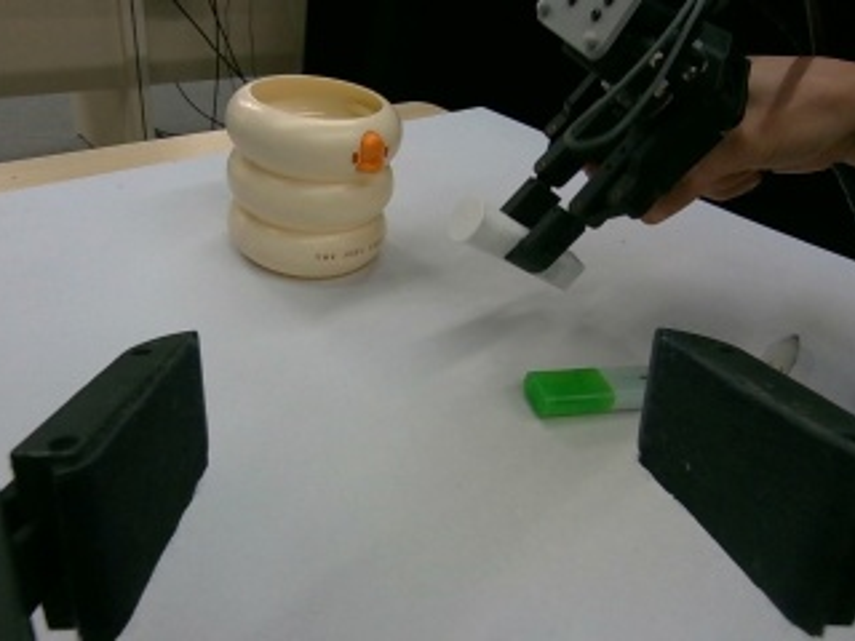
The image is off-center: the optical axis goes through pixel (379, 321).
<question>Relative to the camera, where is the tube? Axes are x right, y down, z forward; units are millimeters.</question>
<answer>(57, -46, 299)</answer>
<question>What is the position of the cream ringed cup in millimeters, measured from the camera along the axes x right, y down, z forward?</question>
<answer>(-38, -80, 314)</answer>
